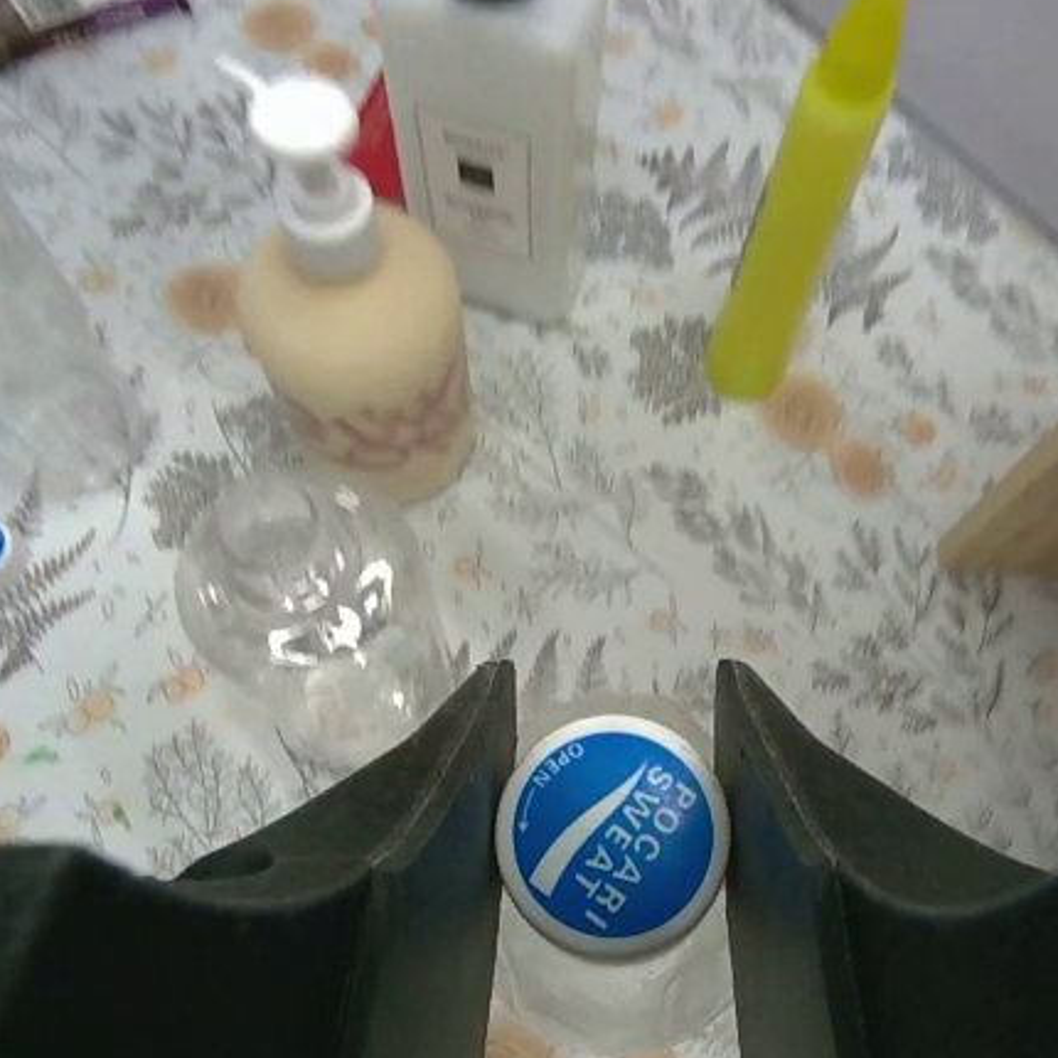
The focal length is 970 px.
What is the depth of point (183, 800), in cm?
37.6
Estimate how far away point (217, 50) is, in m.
0.518
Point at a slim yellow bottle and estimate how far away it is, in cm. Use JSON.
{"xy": [847, 89], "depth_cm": 31.1}
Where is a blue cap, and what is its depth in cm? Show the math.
Position in the image: (611, 827)
Opposite edges: (611, 717), (611, 958)
Apparent span = 958 - 717 = 241 px
Physical span ≈ 2.8 cm
Distance = focal length × physical span / apparent span = 970 × 2.8 / 241 = 11.3 cm
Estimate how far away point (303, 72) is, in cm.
51.7
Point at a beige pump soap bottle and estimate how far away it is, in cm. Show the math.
Position in the image: (348, 298)
Opposite edges: (240, 288), (450, 268)
Apparent span = √((450 - 240)² + (288 - 268)²) = 211 px
Physical span ≈ 7.2 cm
Distance = focal length × physical span / apparent span = 970 × 7.2 / 211 = 33.1 cm
